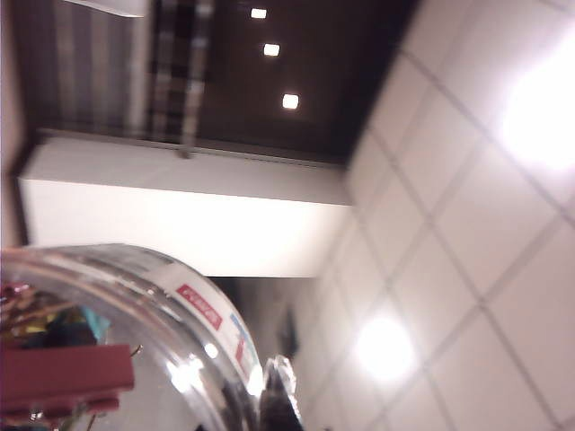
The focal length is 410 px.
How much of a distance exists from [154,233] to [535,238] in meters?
2.48

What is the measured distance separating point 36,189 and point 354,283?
2315mm

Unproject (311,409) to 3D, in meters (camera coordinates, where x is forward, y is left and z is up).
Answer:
(3.715, -0.168, -1.764)

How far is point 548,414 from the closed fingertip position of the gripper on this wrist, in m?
2.00

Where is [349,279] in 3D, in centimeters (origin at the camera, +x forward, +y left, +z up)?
(324.1, -44.7, -52.0)

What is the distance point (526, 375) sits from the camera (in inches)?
68.47

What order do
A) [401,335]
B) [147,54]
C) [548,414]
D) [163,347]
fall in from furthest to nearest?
[147,54] → [401,335] → [548,414] → [163,347]

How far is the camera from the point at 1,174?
8.312ft

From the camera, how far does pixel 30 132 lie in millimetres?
2880

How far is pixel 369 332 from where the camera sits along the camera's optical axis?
9.558 ft

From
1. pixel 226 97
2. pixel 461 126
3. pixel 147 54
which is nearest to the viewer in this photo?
pixel 461 126

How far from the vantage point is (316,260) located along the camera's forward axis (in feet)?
11.89

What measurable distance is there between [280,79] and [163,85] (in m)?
0.87

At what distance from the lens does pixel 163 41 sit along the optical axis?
279.8 centimetres

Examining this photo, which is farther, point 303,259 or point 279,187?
point 303,259

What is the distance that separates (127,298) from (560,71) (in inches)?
81.67

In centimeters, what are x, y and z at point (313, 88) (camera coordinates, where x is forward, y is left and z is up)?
(325.4, -16.2, 100.2)

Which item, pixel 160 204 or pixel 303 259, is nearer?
pixel 160 204

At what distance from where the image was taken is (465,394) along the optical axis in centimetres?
204.6

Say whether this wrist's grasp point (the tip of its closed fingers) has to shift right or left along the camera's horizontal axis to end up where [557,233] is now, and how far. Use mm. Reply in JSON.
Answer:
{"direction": "right", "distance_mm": 1079}

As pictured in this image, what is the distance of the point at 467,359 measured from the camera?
2.05 m

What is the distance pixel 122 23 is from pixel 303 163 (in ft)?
5.49

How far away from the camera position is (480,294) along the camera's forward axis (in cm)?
200.7

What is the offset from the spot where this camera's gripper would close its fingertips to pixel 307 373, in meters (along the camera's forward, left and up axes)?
(3.743, -0.149, -1.460)

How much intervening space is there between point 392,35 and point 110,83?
2061 mm

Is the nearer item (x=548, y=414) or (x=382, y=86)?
(x=548, y=414)

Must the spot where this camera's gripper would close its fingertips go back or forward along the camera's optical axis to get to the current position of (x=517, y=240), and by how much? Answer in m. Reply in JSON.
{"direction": "forward", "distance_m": 1.735}
